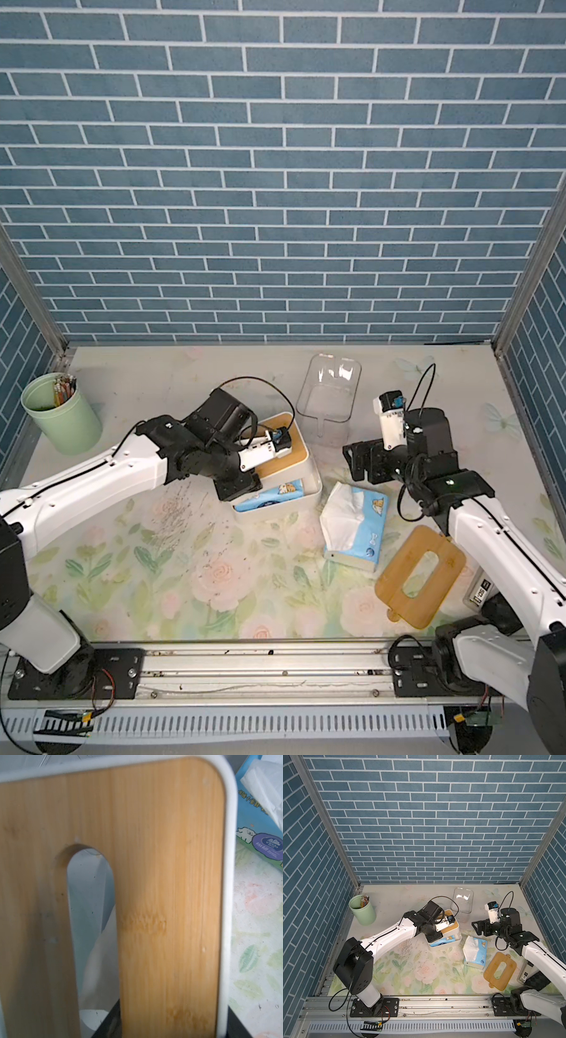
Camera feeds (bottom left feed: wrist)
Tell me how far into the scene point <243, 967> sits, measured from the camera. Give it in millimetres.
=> That's 175 mm.
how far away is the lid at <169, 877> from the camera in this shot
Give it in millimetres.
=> Maybe 57 mm.
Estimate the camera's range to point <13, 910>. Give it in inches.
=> Close to 3.3 in.
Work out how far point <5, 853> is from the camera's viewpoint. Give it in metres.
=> That's 0.082 m.
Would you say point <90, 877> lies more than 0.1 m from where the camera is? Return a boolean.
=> true
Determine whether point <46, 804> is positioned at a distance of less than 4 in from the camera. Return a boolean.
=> true
